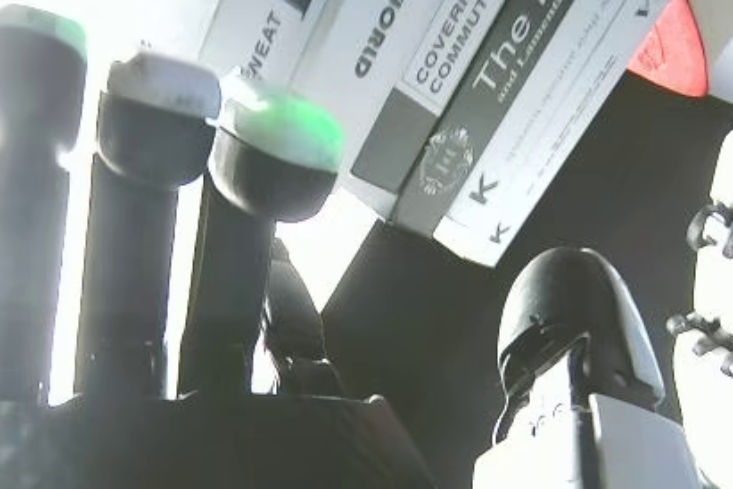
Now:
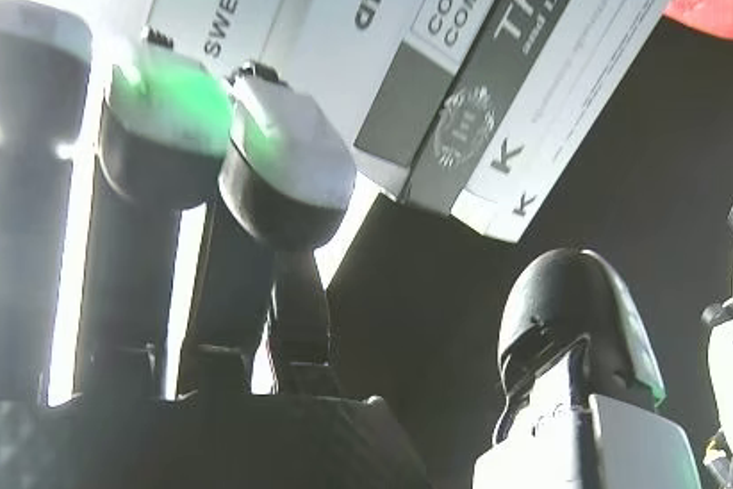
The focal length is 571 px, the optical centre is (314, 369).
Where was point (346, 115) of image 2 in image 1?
[345, 146]
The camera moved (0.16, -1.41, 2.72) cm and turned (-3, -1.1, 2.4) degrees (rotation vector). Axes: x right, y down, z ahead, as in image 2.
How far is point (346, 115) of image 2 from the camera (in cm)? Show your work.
Same point in image 1: (345, 146)
Lens distortion: small
Without the rotation = (345, 146) rotated by (3, 1.1, -2.4) degrees = (347, 109)
Disparity in y = 109 − 115 = -6 px, too small to triangulate
Depth ≈ 16.7 cm
